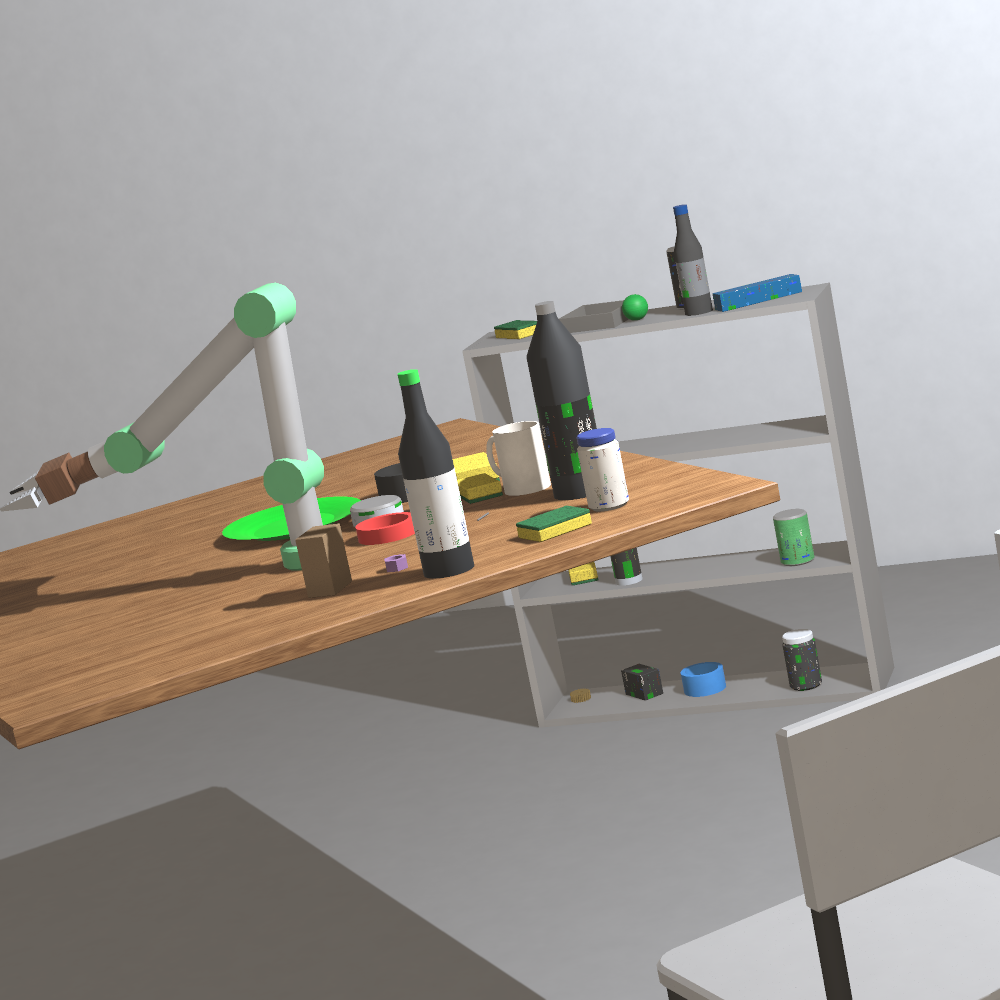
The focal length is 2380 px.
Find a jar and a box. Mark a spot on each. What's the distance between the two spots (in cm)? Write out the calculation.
Jar: pixel (602, 469), depth ≈ 364.2 cm
Box: pixel (323, 560), depth ≈ 347.9 cm
Offset across the image ≈ 43.5 cm
Depth offset = 364.2 - 347.9 = 16.3 cm
Straight-line distance = √(offset across the image² + depth offset²) = √(43.5² + 16.3²) = 46.5 cm
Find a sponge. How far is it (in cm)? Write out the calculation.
Position in the image: (553, 523)
Edges: (518, 536), (589, 511)
Apparent span = √((589 - 518)² + (536 - 511)²) = 75 px
Physical span ≈ 11.3 cm
Depth = focal length × physical span / apparent span = 2380 × 11.3 / 75 = 358.6 cm
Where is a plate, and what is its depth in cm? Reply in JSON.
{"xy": [275, 520], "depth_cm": 403.9}
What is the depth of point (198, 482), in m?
6.63
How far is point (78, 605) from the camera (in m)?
3.75
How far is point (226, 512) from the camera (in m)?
4.21
